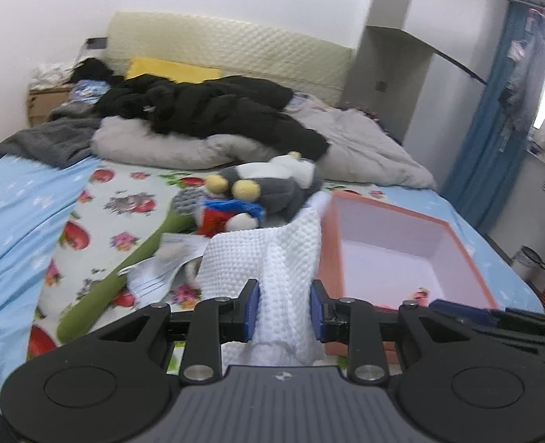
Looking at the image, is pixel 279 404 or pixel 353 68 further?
pixel 353 68

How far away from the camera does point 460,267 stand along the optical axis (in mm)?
533

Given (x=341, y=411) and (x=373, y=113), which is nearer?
(x=341, y=411)

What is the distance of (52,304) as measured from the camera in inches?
12.80

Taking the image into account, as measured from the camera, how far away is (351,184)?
99.2cm

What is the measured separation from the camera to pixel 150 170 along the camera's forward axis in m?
0.761

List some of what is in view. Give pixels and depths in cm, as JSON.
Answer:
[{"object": "white waffle cloth", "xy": [274, 259], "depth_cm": 15.7}, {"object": "orange box", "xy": [456, 239], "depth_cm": 57.2}]

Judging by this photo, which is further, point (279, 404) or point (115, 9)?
point (115, 9)

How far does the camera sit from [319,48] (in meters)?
1.894

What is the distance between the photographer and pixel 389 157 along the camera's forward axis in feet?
3.938

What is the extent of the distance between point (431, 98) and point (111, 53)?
239.7 centimetres

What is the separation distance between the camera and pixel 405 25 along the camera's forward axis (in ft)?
4.790

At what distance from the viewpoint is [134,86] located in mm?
968

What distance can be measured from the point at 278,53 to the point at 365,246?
1754mm

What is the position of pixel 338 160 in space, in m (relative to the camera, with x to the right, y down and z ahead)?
(0.218, -0.204, 0.941)

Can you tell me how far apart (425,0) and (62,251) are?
2.311m

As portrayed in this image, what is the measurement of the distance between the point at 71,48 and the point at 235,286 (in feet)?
7.303

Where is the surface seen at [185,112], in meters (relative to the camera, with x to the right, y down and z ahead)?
(-0.270, -0.332, 0.818)
